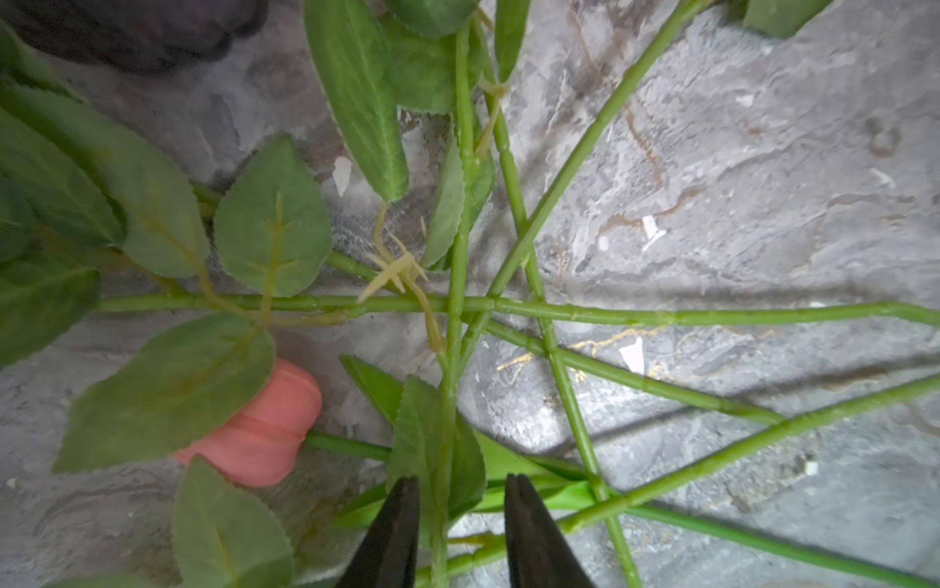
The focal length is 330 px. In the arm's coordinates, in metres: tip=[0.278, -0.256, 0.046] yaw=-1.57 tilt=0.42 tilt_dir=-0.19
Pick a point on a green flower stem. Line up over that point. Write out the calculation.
Green flower stem: pixel (834, 415)
Going straight down, the gripper lands at: (459, 467)
Offset right in the image: about 0.162 m
Offset up in the image: about 0.002 m
Image right, in the arm's axes = (cos(yaw), sin(yaw)) = (cos(-1.57), sin(-1.57)) = (0.001, -1.000)
Image up, in the arm's axes = (-sin(yaw), cos(yaw)) = (1.000, 0.001)
Move = offset right * image right + offset up * image up = 0.162 * (0.001, -1.000) + 0.002 * (1.000, 0.001) = (0.002, -0.162) m
Target = tip + move = (0.278, -0.256) + (0.002, -0.162) = (0.280, -0.418) m
Distance to move = sqrt(0.002^2 + (-0.162)^2) = 0.162 m
Lined up to begin with (within 0.02 m)? 0.162 >= 0.02, so no
